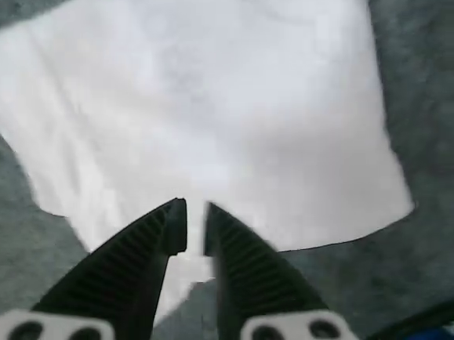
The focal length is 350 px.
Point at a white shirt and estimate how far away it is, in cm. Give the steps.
Pixel: (187, 97)
Opposite edges: (14, 152), (379, 78)
Span in pixels = √((379 - 14)² + (152 - 78)²) = 372 px
True span ≈ 18.9 cm
Distance = focal length · true span / span in pixels = 350 · 18.9 / 372 = 17.8 cm
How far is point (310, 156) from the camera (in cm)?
19.0
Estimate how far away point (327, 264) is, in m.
0.21
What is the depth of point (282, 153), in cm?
18.9
